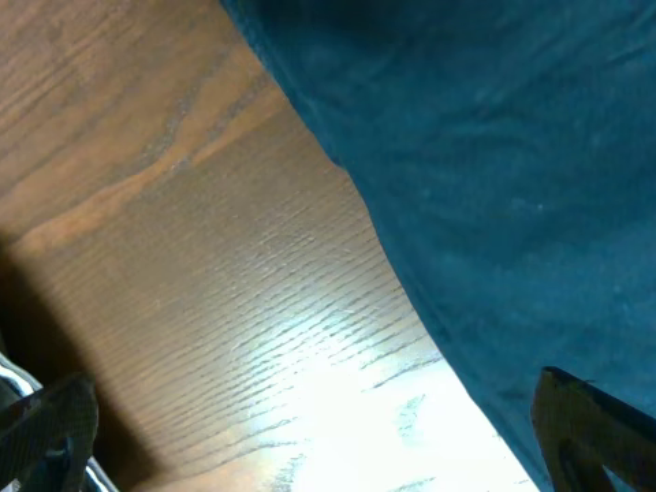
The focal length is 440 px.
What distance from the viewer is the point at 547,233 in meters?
0.234

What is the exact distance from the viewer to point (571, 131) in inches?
8.78

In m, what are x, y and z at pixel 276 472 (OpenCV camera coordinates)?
(-0.033, 0.144, 0.281)

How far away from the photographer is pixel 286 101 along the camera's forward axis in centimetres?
23.3

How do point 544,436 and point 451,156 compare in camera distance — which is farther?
point 451,156

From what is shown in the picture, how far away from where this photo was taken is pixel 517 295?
0.794 ft

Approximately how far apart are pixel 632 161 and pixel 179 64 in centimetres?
23.6

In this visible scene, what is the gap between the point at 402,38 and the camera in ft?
0.721

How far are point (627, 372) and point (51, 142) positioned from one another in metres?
0.346

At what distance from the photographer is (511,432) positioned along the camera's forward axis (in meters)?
0.259

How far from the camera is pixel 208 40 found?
0.228m

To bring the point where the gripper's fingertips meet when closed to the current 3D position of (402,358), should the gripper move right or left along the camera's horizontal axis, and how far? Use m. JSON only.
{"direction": "right", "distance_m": 0.047}

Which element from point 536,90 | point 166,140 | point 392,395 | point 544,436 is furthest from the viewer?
point 392,395

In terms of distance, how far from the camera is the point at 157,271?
10.13 inches

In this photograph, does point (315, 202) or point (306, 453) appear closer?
point (315, 202)

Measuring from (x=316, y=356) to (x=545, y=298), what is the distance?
130 millimetres

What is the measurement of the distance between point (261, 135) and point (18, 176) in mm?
148

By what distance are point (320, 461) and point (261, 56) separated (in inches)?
9.42

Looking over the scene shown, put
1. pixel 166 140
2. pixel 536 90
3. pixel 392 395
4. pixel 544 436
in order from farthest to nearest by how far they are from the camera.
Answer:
pixel 392 395 > pixel 166 140 > pixel 536 90 > pixel 544 436

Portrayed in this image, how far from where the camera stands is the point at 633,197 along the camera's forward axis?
0.227 meters

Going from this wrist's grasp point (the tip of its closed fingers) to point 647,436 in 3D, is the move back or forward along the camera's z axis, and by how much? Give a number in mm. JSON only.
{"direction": "back", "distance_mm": 28}

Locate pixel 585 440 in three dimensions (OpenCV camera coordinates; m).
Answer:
(0.046, 0.034, 0.080)

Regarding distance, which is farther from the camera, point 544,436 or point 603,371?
point 603,371

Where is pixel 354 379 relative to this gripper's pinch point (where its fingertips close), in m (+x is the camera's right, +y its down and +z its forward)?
(0.020, 0.044, 0.169)

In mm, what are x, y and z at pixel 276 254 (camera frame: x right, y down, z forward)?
(-29, 5, 250)

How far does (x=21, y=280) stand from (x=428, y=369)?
0.253 m

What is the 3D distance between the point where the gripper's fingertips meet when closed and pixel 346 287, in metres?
0.158
